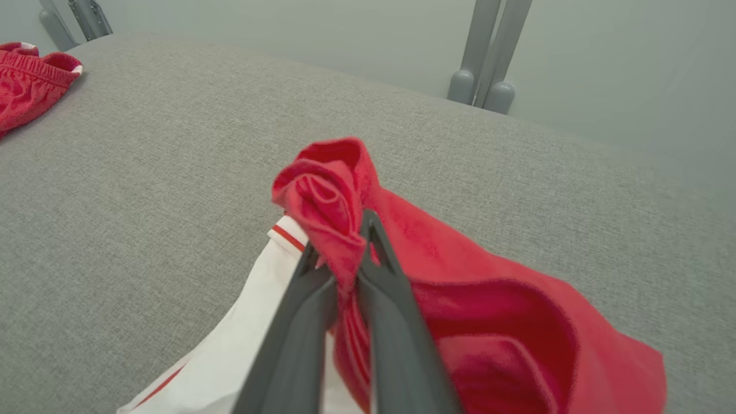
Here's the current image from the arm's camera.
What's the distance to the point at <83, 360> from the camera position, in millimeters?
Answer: 190 mm.
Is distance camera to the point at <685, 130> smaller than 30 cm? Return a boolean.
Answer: False
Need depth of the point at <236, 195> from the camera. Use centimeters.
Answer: 26.3 cm.
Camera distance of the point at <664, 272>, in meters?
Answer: 0.242 m.
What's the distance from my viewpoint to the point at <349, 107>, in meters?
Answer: 0.348 m.
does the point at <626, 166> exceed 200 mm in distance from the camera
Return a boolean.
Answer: True
